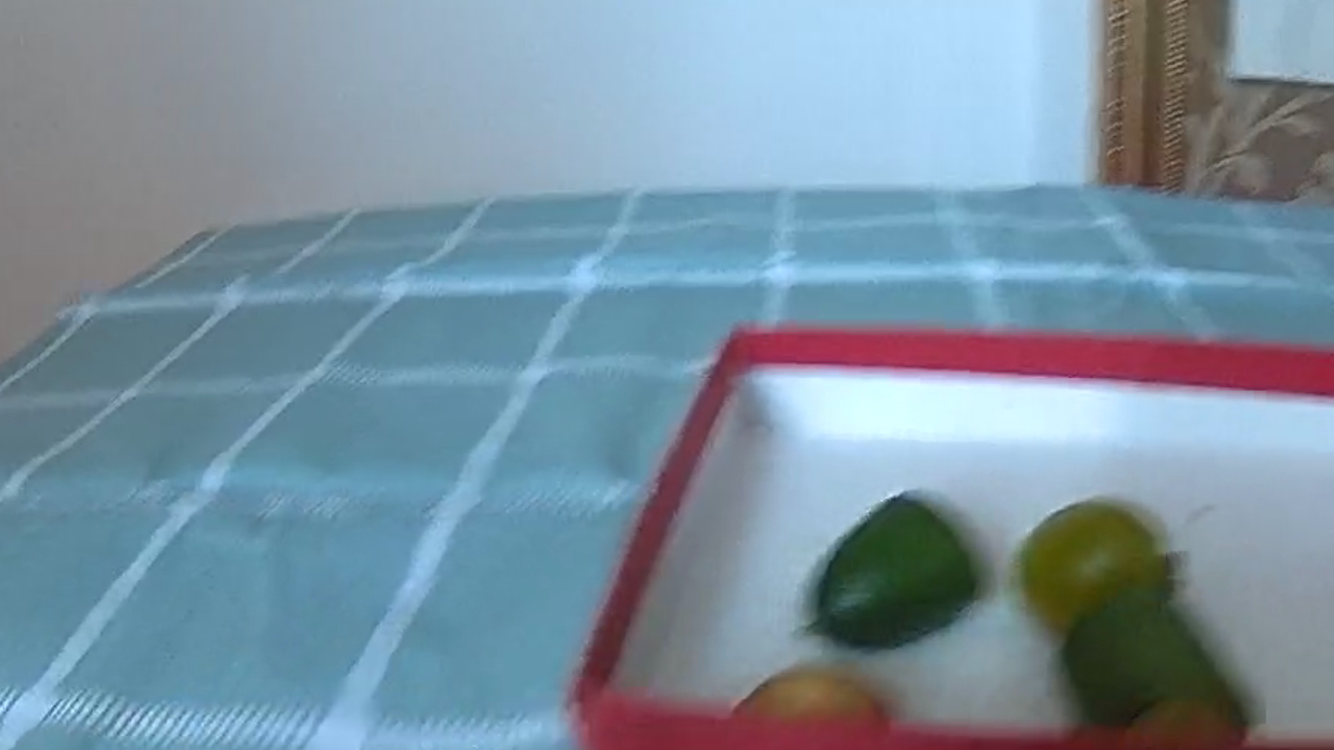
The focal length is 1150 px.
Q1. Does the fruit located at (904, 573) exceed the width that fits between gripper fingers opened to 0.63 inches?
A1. yes

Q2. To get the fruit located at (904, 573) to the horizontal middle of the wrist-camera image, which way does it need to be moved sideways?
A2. left

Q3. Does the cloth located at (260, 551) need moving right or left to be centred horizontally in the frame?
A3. right

